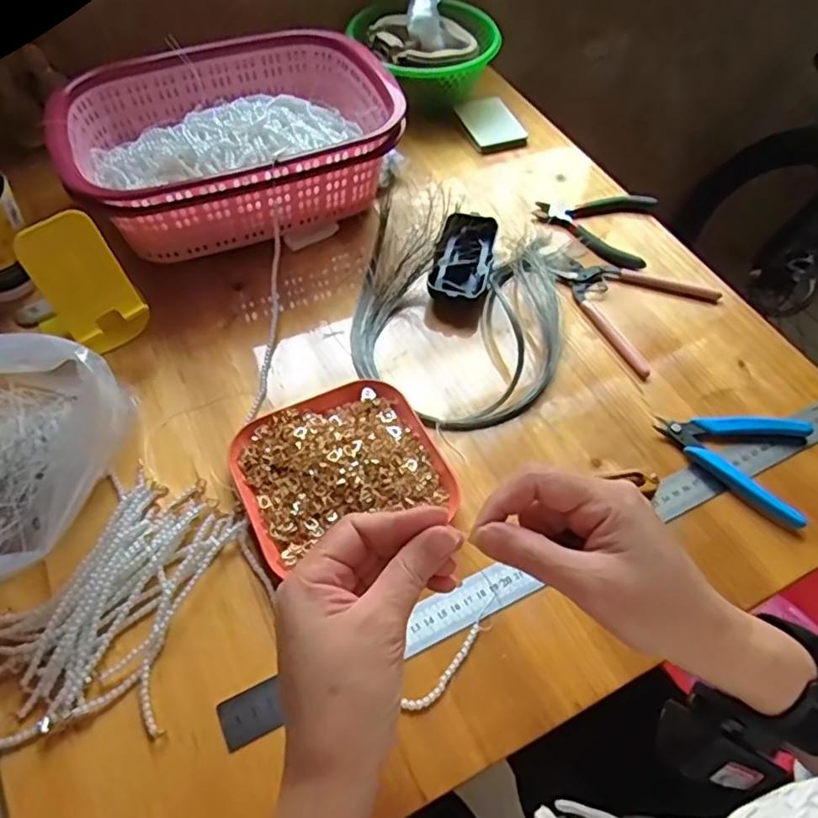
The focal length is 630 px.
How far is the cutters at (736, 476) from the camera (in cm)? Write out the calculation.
Opposite edges: (653, 426), (814, 426)
Actual span across the view ≈ 12.4 cm
Span in the image = 814 − 653 = 161 px
Distance from the camera = focal length × actual span ÷ span in the image = 630 × 12.4 ÷ 161 = 48.5 cm
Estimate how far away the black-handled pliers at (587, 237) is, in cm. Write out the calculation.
Opposite edges: (536, 202), (646, 266)
Actual span across the view ≈ 12.7 cm
Span in the image = √((646 − 536)² + (266 − 202)²) = 127 px
Distance from the camera = focal length × actual span ÷ span in the image = 630 × 12.7 ÷ 127 = 63.0 cm
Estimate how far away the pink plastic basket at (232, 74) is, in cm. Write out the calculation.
Opposite edges: (59, 177), (406, 101)
Actual span across the view ≈ 34.5 cm
Span in the image = √((406 − 59)² + (177 − 101)²) = 355 px
Distance from the camera = focal length × actual span ÷ span in the image = 630 × 34.5 ÷ 355 = 61.2 cm
